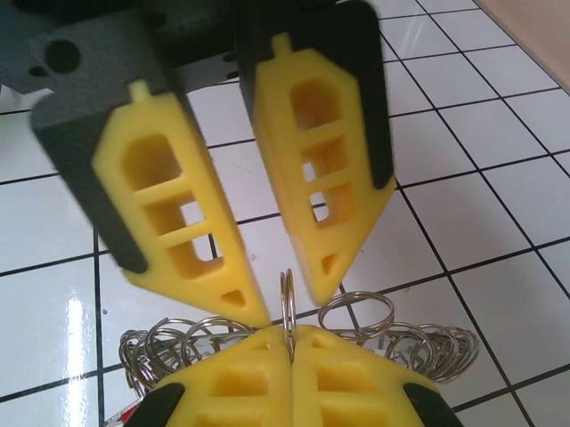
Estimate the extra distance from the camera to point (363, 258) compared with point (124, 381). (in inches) Approximately 2.6 in
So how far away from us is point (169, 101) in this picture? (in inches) Approximately 2.7 in
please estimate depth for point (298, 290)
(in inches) Approximately 12.0 in
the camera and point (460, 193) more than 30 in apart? No
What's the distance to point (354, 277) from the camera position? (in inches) Approximately 12.3 in
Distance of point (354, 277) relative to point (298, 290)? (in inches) Approximately 2.1 in
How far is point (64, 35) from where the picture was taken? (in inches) Approximately 2.5 in
